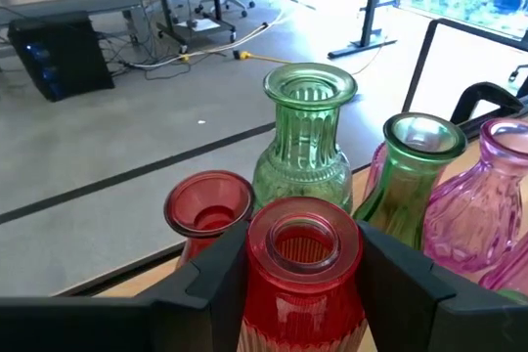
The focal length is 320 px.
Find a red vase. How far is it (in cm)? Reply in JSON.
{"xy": [304, 313], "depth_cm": 8.7}
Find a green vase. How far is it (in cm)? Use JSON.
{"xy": [302, 165], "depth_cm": 18.2}
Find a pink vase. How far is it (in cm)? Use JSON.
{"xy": [472, 223], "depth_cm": 19.3}
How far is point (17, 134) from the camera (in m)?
1.894
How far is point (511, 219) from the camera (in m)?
0.184
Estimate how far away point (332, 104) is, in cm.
15.8
